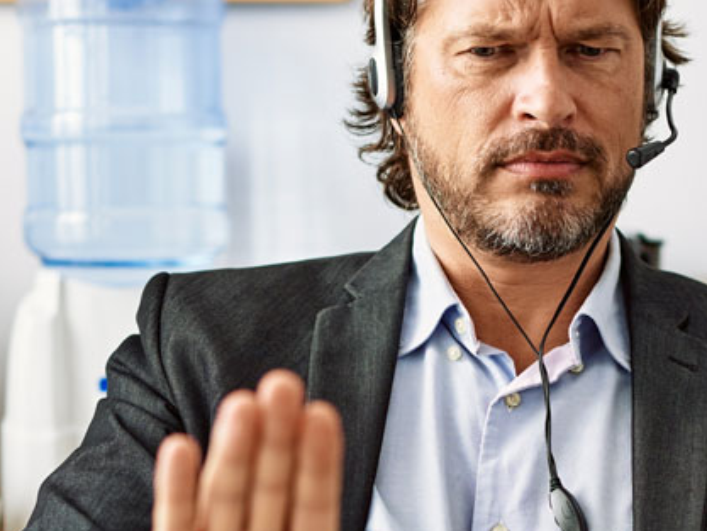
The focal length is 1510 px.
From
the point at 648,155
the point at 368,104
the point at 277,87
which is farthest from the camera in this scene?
the point at 277,87

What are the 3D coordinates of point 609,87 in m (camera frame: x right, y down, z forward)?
(0.22, -0.16, 1.32)

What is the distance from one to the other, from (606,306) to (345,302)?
0.24 meters

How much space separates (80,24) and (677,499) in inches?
46.3

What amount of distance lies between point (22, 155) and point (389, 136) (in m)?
0.75

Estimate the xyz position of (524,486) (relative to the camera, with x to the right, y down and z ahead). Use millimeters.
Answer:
(147, 189, 1282)

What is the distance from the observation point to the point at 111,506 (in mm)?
1264

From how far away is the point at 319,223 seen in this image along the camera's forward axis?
2.12 meters

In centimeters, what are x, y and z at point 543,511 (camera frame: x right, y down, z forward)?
(16, 21, 128)

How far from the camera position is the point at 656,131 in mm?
2048

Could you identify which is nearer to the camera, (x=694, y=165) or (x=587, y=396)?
(x=587, y=396)

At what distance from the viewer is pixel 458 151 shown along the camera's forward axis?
1.33 m

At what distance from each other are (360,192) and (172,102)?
0.29m

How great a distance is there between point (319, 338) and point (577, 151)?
0.91 ft

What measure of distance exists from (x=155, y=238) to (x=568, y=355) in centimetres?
93

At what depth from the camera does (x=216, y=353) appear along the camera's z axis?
132 cm

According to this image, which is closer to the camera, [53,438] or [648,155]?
[648,155]

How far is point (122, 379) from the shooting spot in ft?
4.43

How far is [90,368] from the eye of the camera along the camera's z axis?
1.95 m

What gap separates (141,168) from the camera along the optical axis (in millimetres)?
2144

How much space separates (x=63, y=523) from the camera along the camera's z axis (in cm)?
125

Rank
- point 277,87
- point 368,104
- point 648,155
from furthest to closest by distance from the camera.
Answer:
point 277,87 > point 368,104 > point 648,155

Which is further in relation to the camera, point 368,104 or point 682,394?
point 368,104
